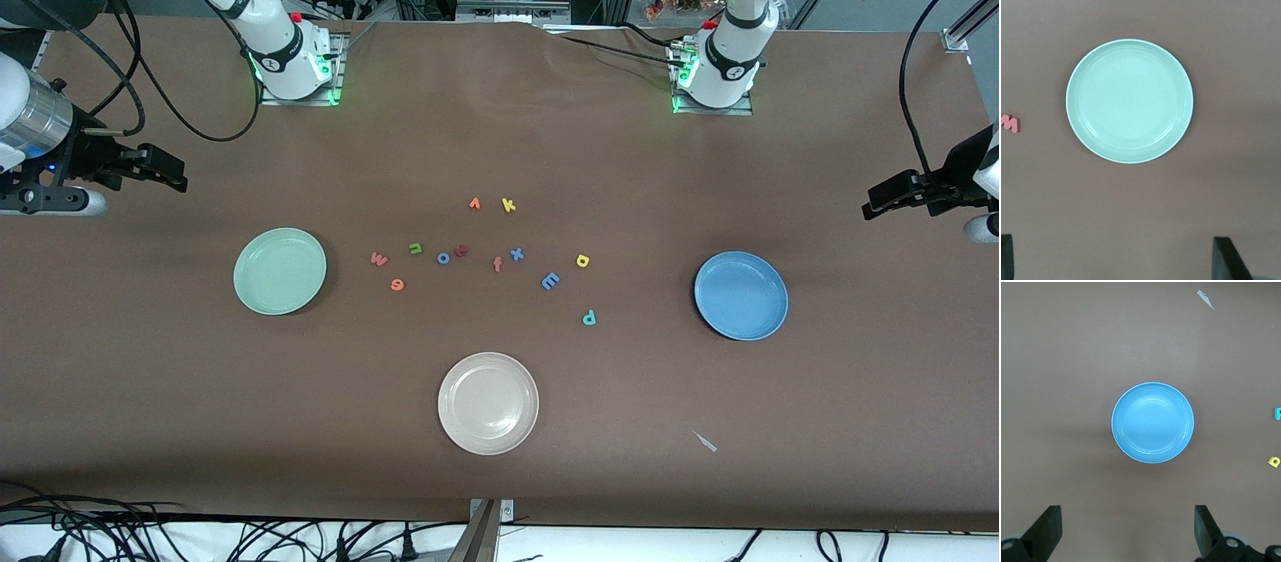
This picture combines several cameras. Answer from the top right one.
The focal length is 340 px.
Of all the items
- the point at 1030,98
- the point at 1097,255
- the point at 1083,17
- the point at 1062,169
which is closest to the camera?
the point at 1083,17

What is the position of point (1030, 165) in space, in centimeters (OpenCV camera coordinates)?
(-19.2, 4.4, 58.9)

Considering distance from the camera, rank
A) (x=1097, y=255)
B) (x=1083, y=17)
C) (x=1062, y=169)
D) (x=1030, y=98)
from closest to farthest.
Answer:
(x=1083, y=17)
(x=1030, y=98)
(x=1062, y=169)
(x=1097, y=255)

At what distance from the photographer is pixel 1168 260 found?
646 mm

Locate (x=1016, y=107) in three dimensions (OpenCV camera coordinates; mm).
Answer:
(-206, -54, 558)

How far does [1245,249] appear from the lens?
63.8cm

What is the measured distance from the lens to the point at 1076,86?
0.528 metres

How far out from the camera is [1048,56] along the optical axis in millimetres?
532

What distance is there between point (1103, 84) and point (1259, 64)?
0.251 meters

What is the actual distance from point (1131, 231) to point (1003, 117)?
11.86 inches

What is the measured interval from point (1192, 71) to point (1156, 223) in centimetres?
27.8

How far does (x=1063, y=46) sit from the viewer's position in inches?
20.76

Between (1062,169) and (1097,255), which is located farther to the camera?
(1097,255)

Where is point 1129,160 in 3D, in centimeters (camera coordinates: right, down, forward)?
(-1.9, 3.3, 56.5)

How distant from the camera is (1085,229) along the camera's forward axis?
627mm

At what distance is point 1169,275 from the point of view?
2.154 feet

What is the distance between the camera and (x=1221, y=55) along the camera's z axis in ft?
1.744

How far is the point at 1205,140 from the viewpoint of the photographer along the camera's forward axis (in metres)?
0.574

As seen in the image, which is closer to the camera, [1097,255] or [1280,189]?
[1280,189]

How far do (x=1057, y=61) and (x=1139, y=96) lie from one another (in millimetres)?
141

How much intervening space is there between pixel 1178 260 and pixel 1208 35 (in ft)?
1.338

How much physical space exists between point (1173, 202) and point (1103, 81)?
246 millimetres
